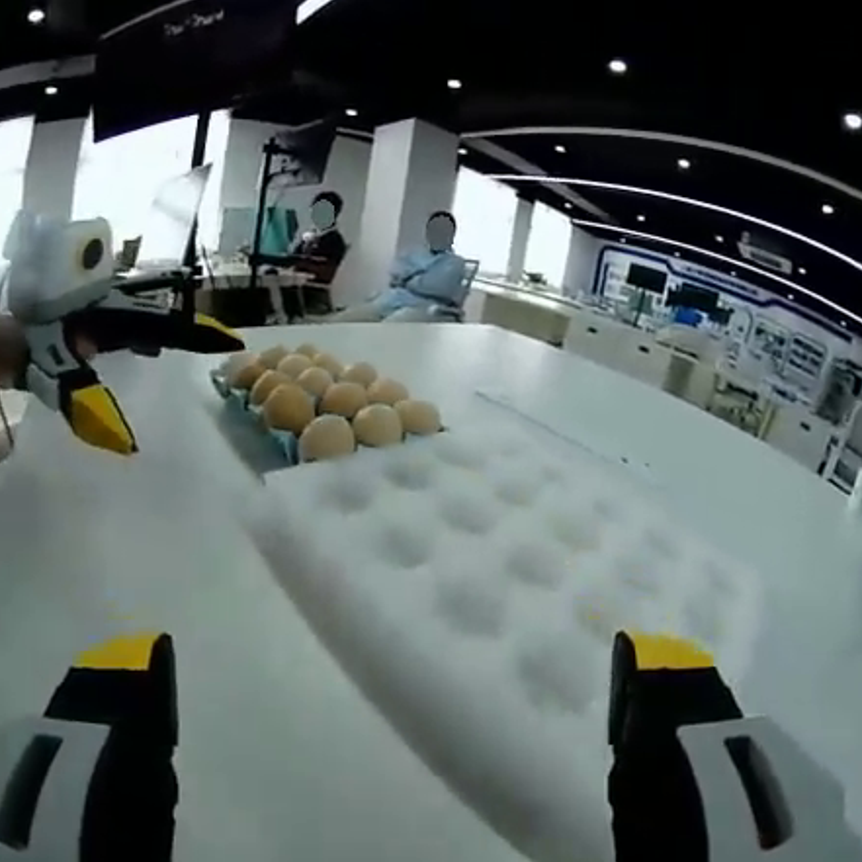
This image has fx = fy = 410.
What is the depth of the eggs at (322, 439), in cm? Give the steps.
Physical size ≈ 3.9 cm
Endpoints: (300, 439), (354, 439)
Size in pixels = 354 - 300 = 54 px
Depth = focal length · physical size / size in pixels = 410 · 3.9 / 54 = 29.6 cm
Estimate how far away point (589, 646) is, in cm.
16.1
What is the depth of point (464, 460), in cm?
31.0
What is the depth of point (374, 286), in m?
4.43
